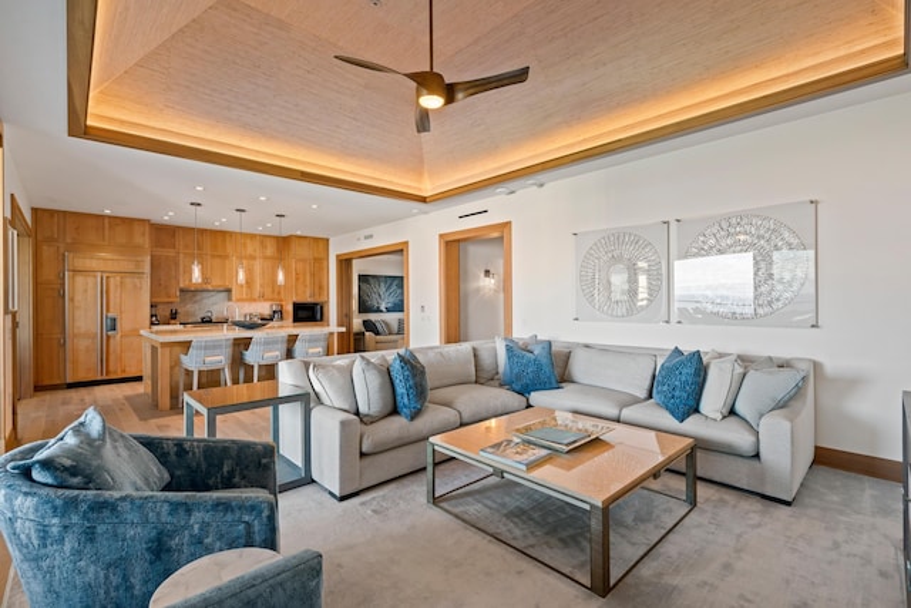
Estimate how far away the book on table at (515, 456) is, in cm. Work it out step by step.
Edges: (478, 453), (552, 452)
Physical size ≈ 40.3 cm
Apparent size = √((552 - 478)² + (453 - 452)²) = 74 px
Focal length ≈ 430 px
Depth = focal length × physical size / apparent size = 430 × 40.3 / 74 = 234.2 cm
